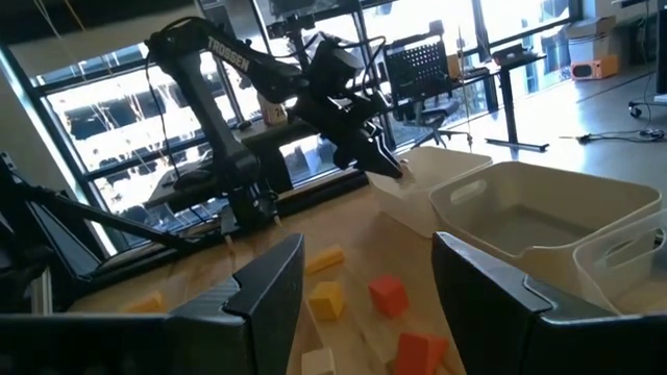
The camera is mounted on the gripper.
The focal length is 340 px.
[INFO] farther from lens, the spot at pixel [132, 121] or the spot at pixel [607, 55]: The spot at pixel [607, 55]
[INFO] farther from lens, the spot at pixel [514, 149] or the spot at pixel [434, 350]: The spot at pixel [514, 149]
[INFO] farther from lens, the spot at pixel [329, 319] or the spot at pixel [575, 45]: The spot at pixel [575, 45]
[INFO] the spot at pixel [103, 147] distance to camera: 3.13 metres
